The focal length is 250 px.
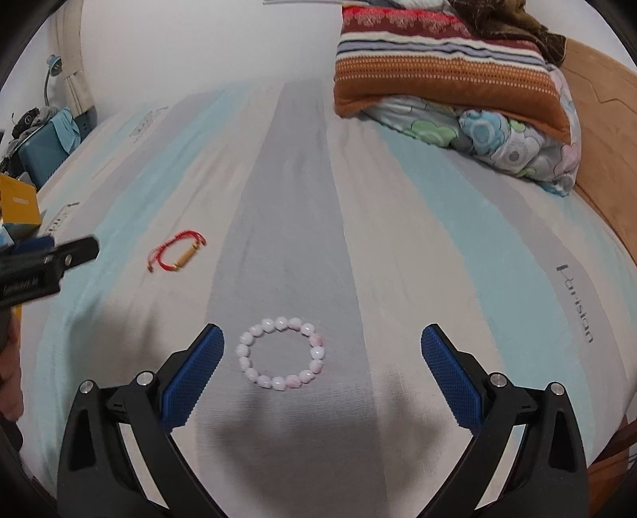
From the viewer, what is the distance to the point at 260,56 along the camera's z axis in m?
0.717

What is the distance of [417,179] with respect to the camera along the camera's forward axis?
0.415 meters

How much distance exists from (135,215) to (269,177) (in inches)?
9.71

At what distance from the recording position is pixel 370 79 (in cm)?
50.0

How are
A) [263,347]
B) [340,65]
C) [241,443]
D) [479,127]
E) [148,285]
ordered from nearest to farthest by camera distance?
[241,443], [263,347], [148,285], [479,127], [340,65]

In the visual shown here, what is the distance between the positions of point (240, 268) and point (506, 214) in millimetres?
451

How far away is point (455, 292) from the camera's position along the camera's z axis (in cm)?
24.7

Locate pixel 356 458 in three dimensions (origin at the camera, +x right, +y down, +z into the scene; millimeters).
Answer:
(24, 153, 143)

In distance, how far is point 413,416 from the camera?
165 millimetres

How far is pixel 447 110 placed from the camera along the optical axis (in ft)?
1.610

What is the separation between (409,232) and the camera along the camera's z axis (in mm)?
311

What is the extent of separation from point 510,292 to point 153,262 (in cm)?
45.1

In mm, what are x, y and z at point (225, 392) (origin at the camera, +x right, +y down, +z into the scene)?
(-83, 110, 170)

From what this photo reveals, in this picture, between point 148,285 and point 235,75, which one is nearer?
point 148,285

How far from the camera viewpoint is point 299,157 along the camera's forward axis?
1.451 ft

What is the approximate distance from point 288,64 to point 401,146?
668 millimetres

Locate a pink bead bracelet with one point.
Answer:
(280,353)

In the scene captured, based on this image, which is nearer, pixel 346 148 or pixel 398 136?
pixel 346 148
